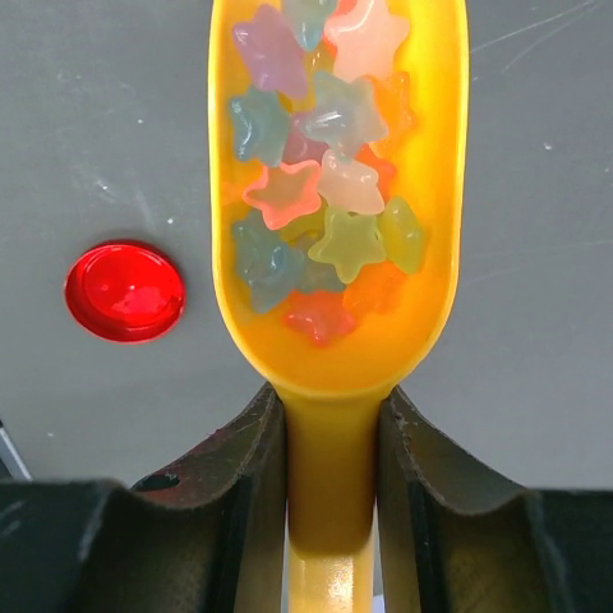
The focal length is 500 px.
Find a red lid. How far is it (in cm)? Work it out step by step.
Position in the image: (123, 286)
Edges: (73, 265), (178, 318)
Size in pixels = sqrt((178 - 73)^2 + (318 - 265)^2) = 118 px
Real size ≈ 6.5 cm
Depth = focal length * real size / size in pixels = 500 * 6.5 / 118 = 27.5 cm
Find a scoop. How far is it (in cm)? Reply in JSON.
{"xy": [332, 386], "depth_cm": 11.2}
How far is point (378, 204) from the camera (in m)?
0.11
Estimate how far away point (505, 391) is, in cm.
43.1
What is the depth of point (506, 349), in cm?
40.6
